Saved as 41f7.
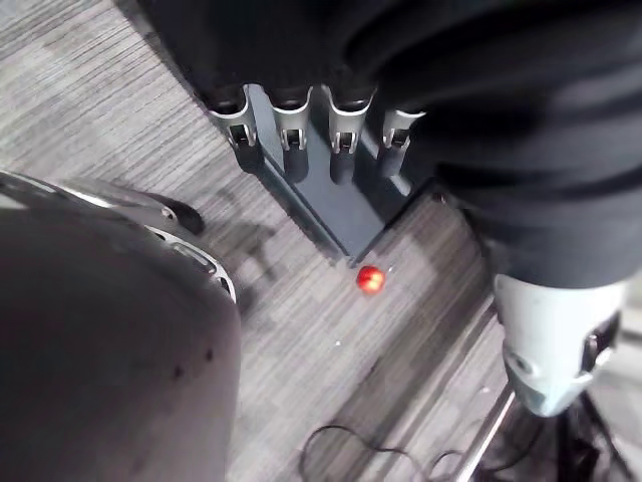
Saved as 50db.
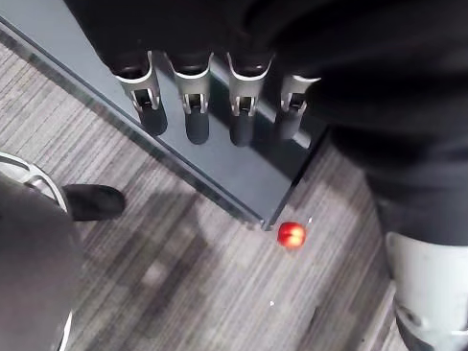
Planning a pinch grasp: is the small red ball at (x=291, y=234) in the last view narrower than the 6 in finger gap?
yes
